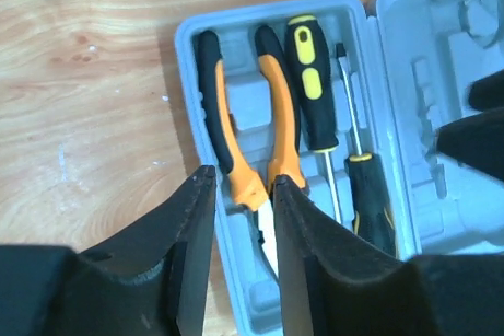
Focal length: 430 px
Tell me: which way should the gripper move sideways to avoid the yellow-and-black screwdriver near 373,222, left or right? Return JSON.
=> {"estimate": "left"}
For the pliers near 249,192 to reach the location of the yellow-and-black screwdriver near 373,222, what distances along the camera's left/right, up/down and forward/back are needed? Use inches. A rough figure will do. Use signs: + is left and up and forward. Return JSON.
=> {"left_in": -3, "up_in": -1, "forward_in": 1}
